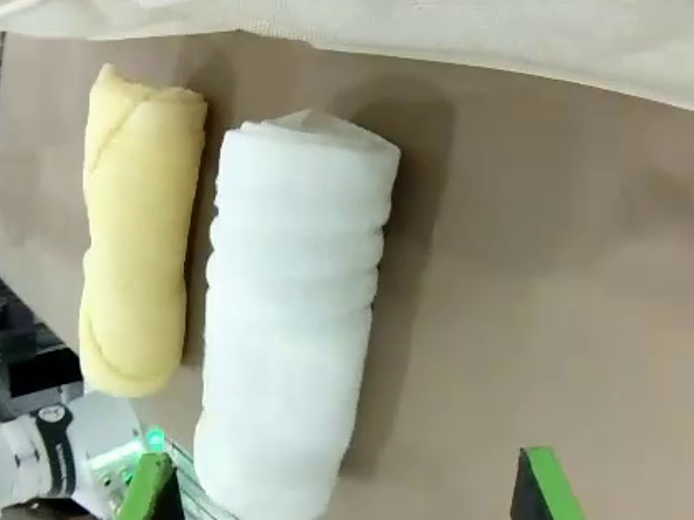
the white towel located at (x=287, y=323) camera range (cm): 26.8
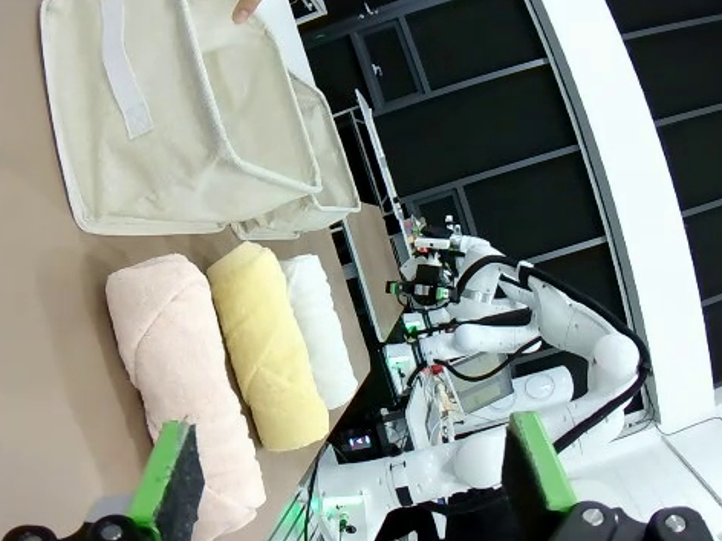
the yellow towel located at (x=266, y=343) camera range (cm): 55.8
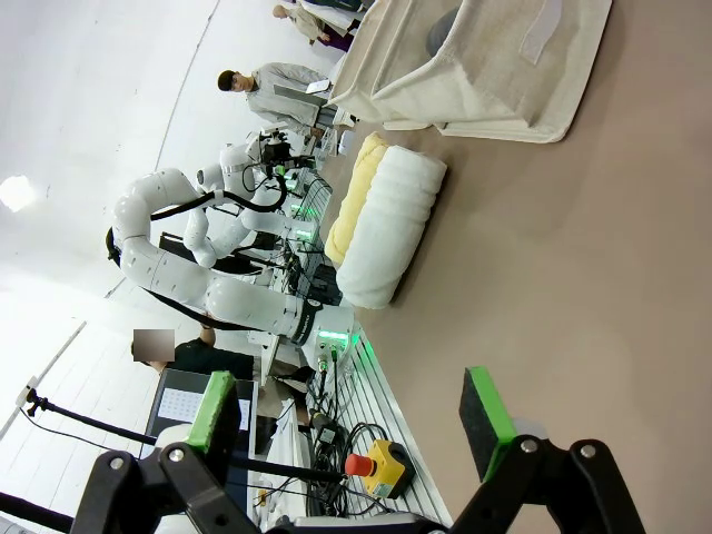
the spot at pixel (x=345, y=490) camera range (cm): 78.3
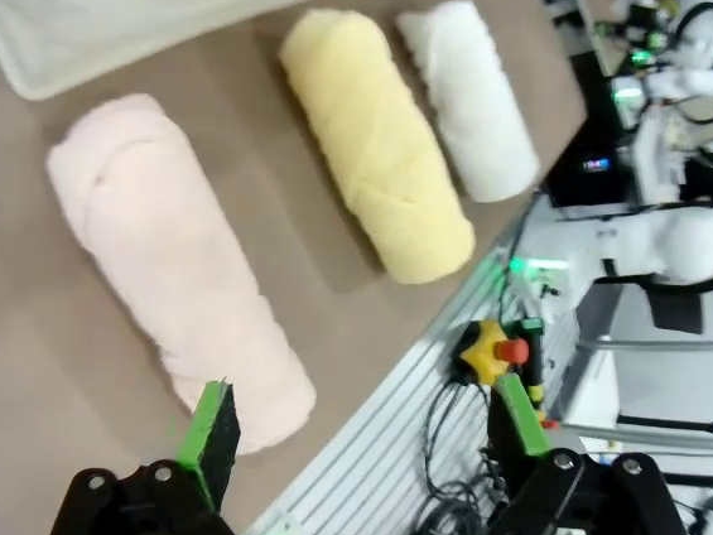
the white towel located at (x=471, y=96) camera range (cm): 41.7
